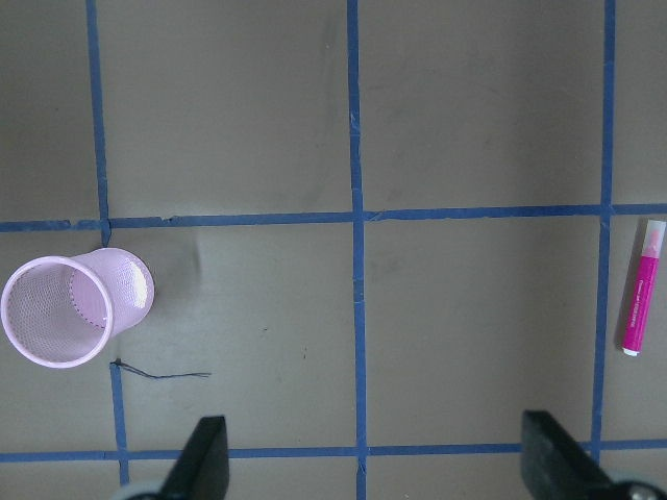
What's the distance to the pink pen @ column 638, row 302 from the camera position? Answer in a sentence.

The camera is separated from the pink pen @ column 638, row 302 by 18.4 inches.

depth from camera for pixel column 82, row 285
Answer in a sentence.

From the lens, pixel column 82, row 285 is about 18.6 inches away.

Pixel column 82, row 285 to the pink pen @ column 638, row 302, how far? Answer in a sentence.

The direct distance between pixel column 82, row 285 and the pink pen @ column 638, row 302 works out to 21.3 inches.

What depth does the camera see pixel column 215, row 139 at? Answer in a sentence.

The distance between the lens and pixel column 215, row 139 is 18.1 inches.

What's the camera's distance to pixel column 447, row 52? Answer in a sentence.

The distance between the lens and pixel column 447, row 52 is 17.6 inches.

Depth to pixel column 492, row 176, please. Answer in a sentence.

From the lens, pixel column 492, row 176 is about 18.1 inches away.

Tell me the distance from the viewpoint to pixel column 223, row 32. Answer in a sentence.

Pixel column 223, row 32 appears at a camera distance of 17.5 inches.

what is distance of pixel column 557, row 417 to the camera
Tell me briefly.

Pixel column 557, row 417 is at a depth of 19.3 inches.

